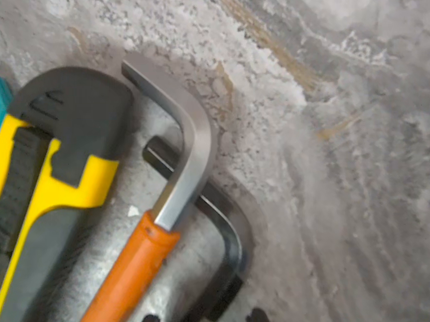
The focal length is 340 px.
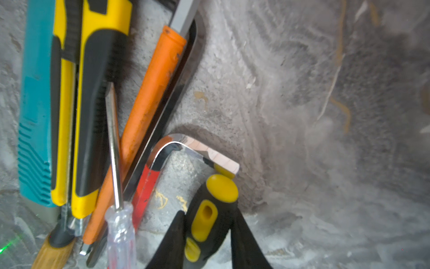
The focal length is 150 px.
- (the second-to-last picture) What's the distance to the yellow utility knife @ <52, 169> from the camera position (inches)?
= 3.6
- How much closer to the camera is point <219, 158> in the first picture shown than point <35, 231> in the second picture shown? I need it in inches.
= 1.8
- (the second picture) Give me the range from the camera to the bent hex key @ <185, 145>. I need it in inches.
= 3.5
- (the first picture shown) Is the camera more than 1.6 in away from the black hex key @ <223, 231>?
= Yes.
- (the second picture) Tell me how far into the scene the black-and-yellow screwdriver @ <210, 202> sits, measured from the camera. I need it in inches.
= 3.2
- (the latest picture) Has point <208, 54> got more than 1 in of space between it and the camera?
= Yes.
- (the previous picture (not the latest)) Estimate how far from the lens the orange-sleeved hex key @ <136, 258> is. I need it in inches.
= 3.6
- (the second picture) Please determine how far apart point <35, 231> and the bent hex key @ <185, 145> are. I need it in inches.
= 7.3
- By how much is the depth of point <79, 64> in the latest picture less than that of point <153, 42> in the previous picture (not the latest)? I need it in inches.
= 1.1
